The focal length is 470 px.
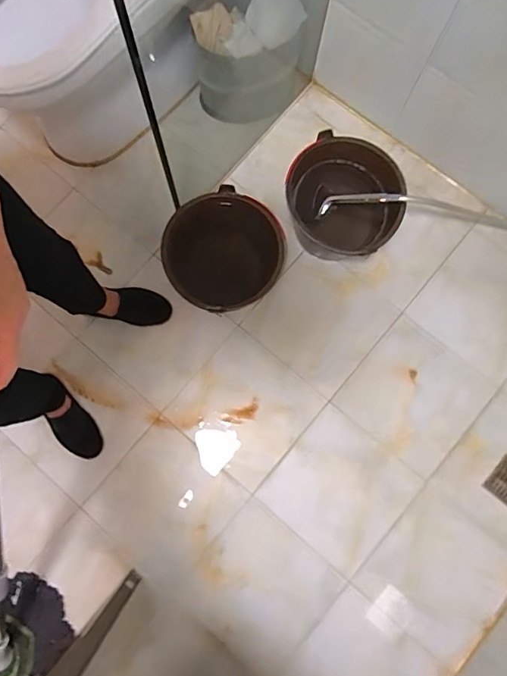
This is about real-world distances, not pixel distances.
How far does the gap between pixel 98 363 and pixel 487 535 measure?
1.027 m

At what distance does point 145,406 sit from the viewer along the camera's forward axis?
1.172 meters

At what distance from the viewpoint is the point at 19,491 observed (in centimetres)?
110.2

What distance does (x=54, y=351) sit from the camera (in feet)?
3.841

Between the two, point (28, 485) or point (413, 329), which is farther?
point (413, 329)

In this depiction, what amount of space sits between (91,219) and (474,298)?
1017 millimetres

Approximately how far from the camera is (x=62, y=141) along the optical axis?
4.070 feet

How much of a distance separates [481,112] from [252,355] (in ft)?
2.497

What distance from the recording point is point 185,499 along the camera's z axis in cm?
112.6

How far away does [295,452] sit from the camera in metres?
1.171

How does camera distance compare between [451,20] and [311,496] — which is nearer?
[451,20]

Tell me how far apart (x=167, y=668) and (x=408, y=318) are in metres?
0.993

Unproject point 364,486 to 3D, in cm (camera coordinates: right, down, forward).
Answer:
(26.1, 35.7, 115.0)

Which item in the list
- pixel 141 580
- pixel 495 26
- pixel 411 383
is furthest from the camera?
pixel 411 383

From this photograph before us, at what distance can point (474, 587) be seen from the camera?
111.3 cm

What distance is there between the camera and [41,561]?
109.3 cm

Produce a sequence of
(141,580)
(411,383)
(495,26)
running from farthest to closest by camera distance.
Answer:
(411,383)
(141,580)
(495,26)

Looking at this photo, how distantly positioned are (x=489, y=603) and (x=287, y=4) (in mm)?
1457

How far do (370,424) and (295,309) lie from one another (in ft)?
1.120

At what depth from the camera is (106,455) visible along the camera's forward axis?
1.133m

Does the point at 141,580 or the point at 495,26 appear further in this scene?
the point at 141,580

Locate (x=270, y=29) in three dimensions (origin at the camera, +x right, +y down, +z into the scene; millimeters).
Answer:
(37, -728, 1119)

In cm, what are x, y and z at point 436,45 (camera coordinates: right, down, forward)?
(38.7, -62.2, 103.1)
